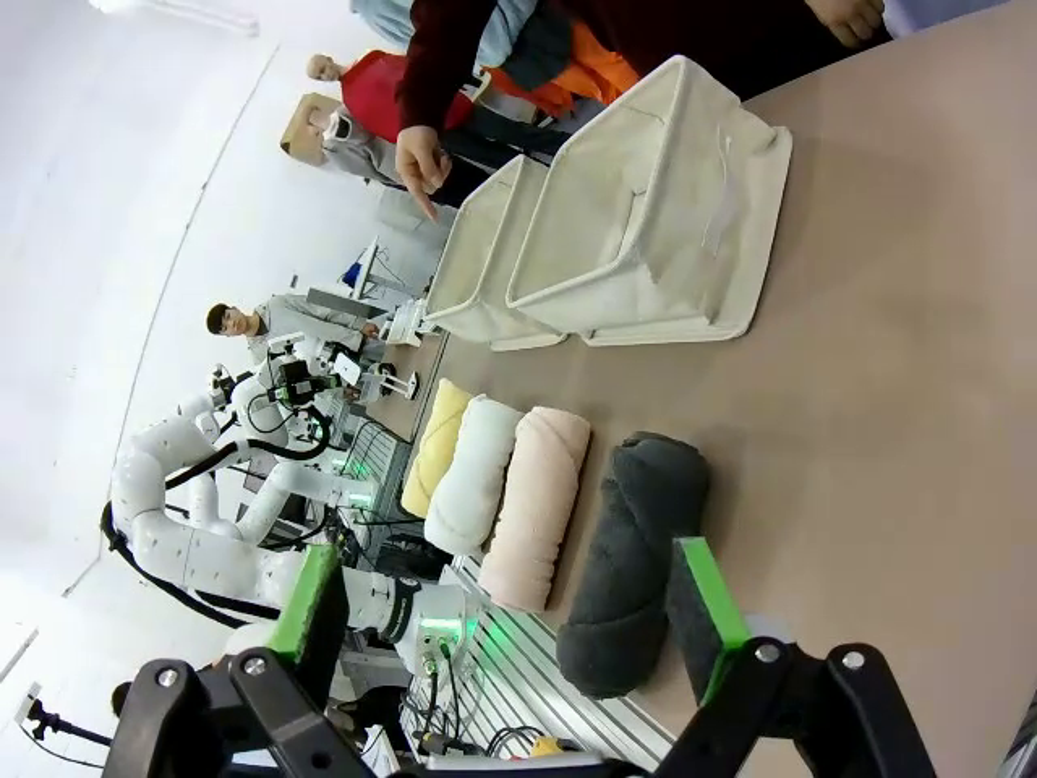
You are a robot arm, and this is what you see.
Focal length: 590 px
Is the measured width of the pink towel at 553,438 above 17cm?
no
Hey, how would you shift the dark grey towel at 657,485 so it ends up where the pink towel at 553,438 is? Use the camera's left/right, up/down and forward/back. Give it in centimetres. Positive means right and down and forward.
-6.6, -2.3, 18.5
